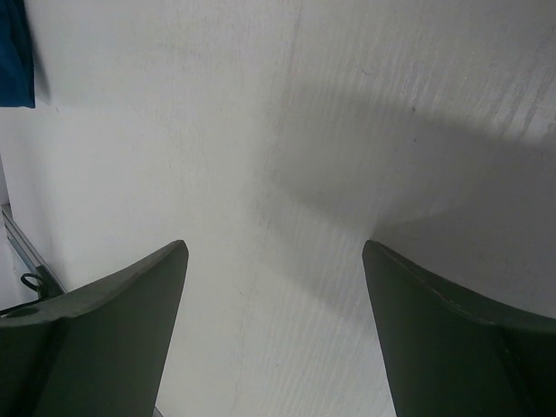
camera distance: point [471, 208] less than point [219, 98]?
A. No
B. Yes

B.

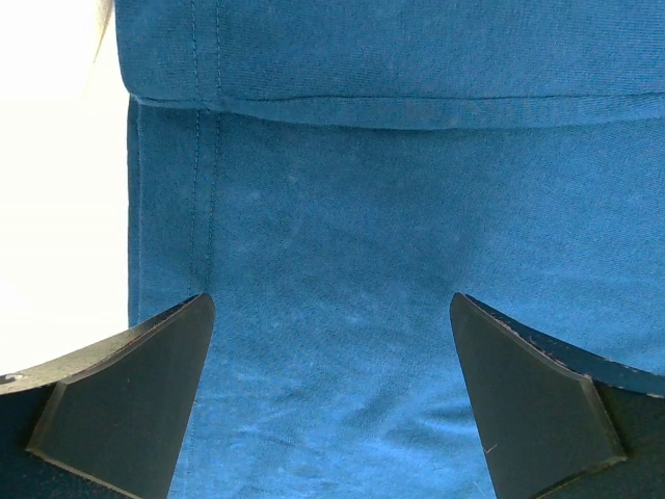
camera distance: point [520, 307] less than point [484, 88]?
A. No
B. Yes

A.

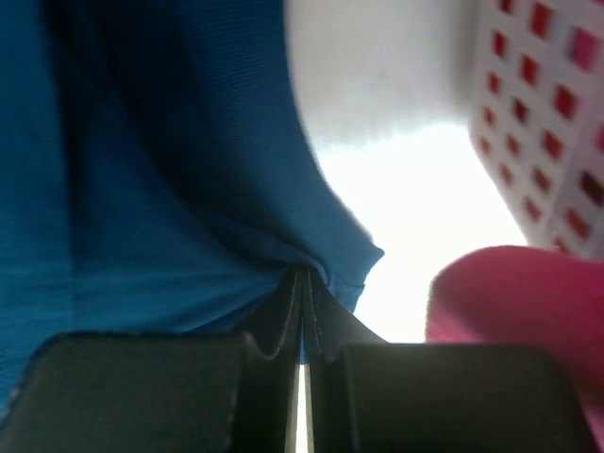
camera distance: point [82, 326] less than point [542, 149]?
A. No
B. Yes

A.

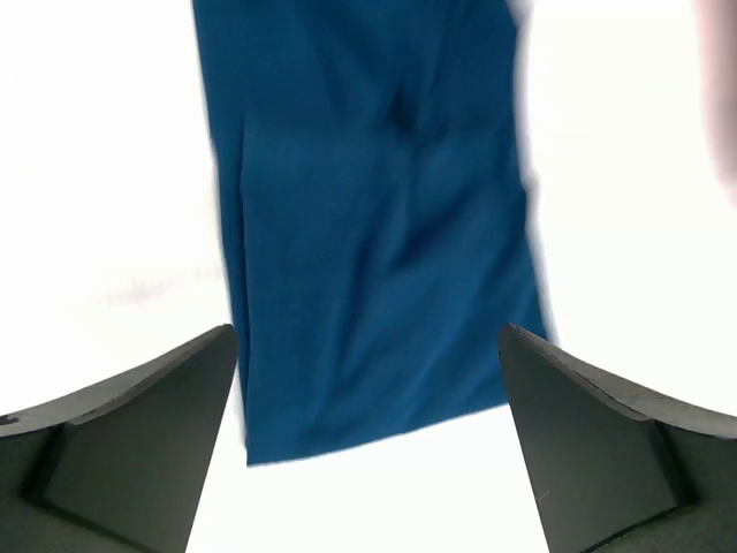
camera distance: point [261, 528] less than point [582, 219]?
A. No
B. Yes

B.

